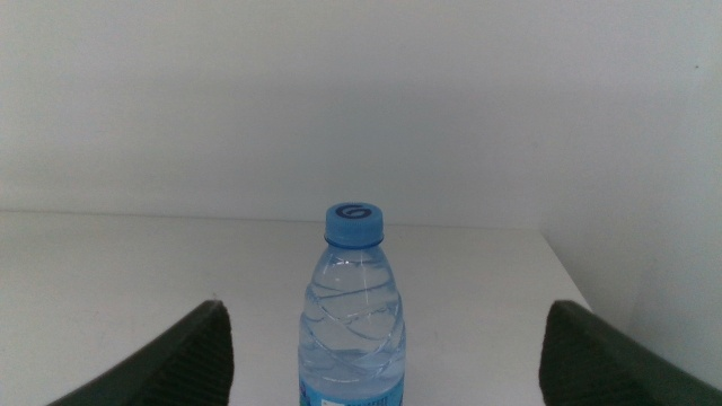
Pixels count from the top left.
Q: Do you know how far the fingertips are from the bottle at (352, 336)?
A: 156 mm
